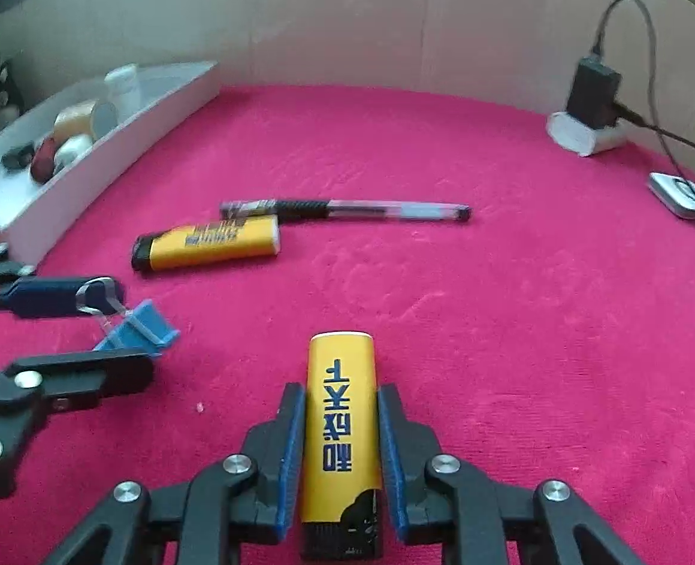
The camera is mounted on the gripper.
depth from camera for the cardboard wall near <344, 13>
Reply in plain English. Looks like 32.6 centimeters.
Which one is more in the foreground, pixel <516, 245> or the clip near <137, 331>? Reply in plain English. The clip near <137, 331>, I think.
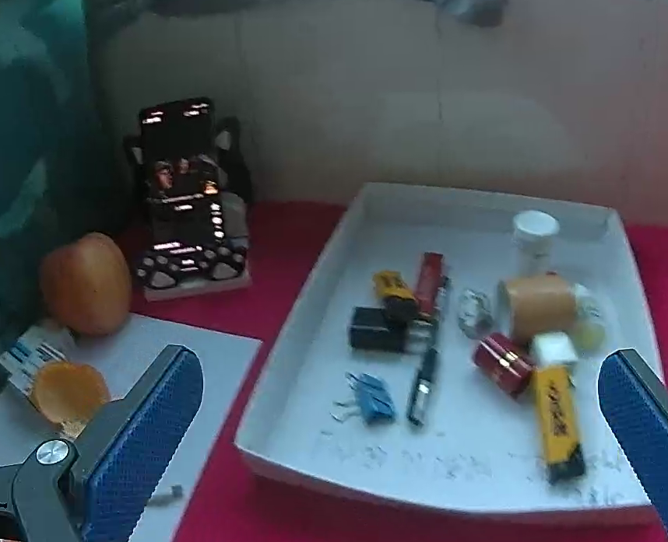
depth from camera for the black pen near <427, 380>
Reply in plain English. Looks like 32.5 centimeters.
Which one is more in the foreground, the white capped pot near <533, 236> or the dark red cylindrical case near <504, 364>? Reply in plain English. The dark red cylindrical case, I think.
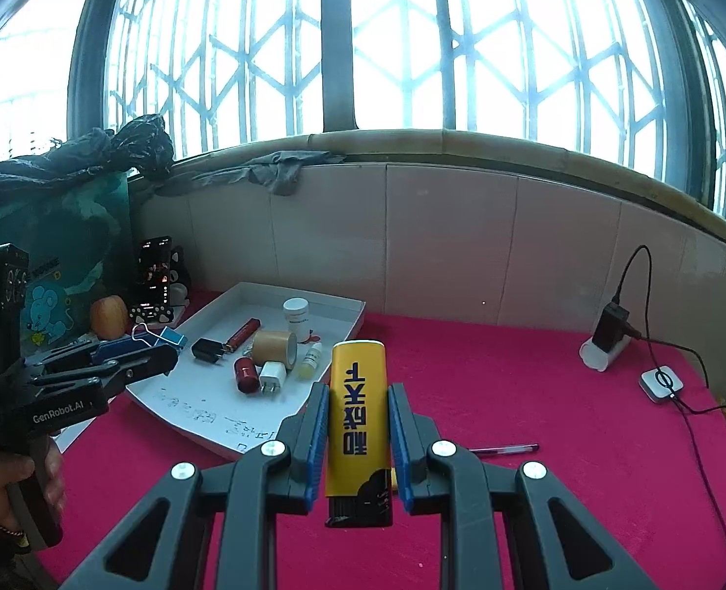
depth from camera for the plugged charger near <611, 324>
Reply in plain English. Looks like 32.8 centimeters.
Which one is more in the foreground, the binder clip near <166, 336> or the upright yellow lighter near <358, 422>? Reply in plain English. The upright yellow lighter, I think.
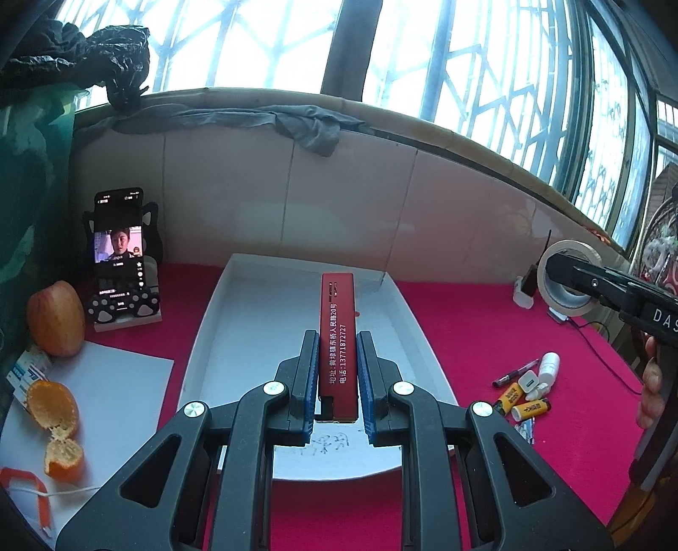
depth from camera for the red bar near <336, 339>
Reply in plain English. Looks like 11.8 centimeters.
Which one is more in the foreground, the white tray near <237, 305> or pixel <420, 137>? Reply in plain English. The white tray near <237, 305>, I think.
